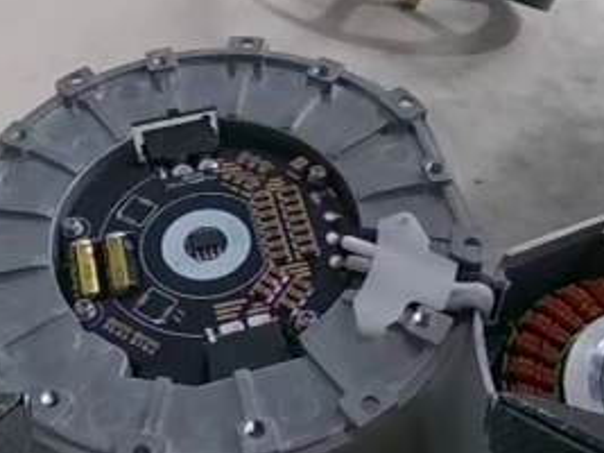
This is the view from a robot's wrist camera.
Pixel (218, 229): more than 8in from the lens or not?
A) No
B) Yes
A
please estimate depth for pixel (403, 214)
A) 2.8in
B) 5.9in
B
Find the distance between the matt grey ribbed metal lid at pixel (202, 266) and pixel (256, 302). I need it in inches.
0.5in
